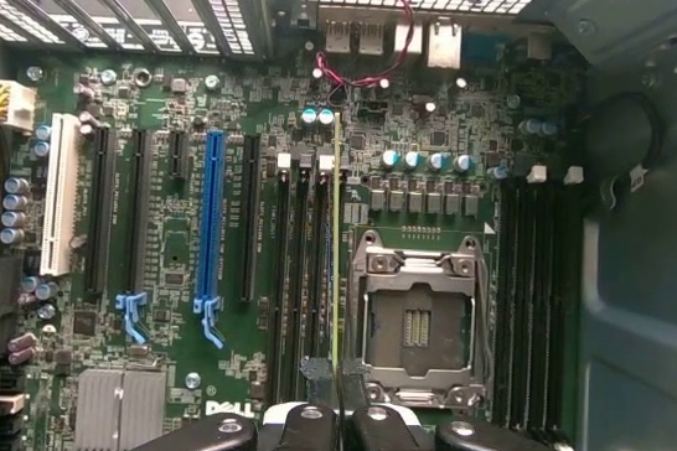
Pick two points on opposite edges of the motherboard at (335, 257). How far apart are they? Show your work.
Actual span ≈ 26.5 cm
Opposite edges: (26, 267), (504, 253)
Span in the image = √((504 − 26)² + (267 − 253)²) = 478 px
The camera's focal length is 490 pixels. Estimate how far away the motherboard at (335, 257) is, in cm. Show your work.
Distance from the camera = focal length × actual span / span in the image = 490 × 26.5 / 478 = 27.2 cm
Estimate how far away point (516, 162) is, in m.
0.269
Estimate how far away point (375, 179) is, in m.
0.274
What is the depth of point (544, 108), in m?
0.279
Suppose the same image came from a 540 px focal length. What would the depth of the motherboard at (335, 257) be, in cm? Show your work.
Distance from the camera = focal length × actual span / span in the image = 540 × 26.5 / 478 = 29.9 cm
